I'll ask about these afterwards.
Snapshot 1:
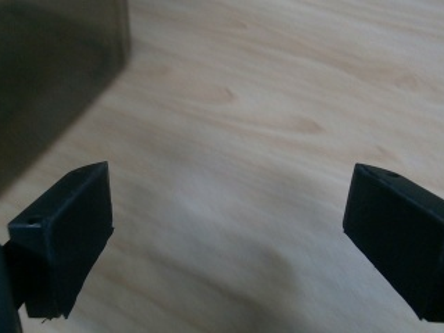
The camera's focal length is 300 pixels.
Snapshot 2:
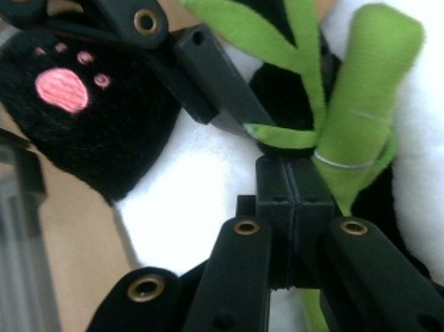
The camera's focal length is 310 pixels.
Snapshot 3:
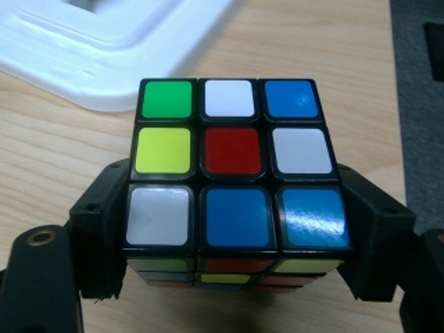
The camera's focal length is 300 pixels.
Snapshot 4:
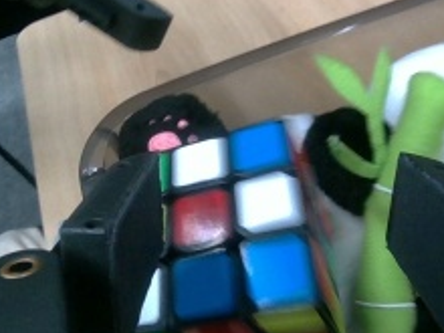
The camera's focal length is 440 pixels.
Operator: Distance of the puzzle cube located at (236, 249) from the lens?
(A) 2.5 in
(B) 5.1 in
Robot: B
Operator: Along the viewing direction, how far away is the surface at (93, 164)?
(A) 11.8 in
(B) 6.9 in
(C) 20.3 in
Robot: B
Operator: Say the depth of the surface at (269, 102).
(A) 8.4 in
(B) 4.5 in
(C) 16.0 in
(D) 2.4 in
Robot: A
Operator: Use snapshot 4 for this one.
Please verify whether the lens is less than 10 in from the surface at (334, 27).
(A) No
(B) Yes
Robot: B
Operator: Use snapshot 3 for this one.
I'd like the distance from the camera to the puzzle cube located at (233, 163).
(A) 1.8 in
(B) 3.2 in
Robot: B
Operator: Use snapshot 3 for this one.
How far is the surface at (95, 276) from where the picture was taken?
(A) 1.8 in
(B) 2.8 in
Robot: B
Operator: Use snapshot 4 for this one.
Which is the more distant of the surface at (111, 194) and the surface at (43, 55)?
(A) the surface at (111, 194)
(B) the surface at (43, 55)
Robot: B
